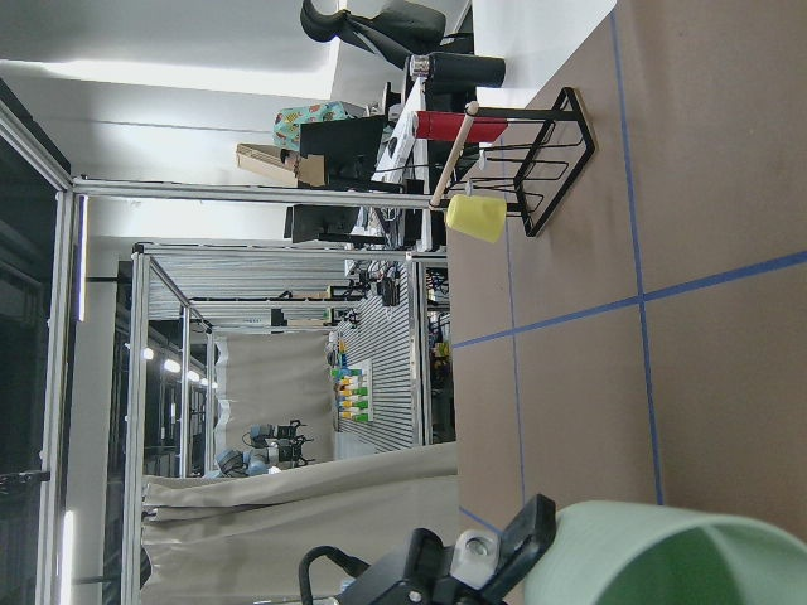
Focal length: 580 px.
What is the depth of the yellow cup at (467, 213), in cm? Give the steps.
Physical span ≈ 9.5 cm
Edge pixels: (447, 208), (504, 222)
Span in the image = √((504 - 447)² + (222 - 208)²) = 59 px
Depth = focal length · physical span / span in the image = 580 · 9.5 / 59 = 93.4 cm
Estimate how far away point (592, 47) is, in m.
0.84
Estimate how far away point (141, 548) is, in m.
1.86
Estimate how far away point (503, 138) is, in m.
1.17
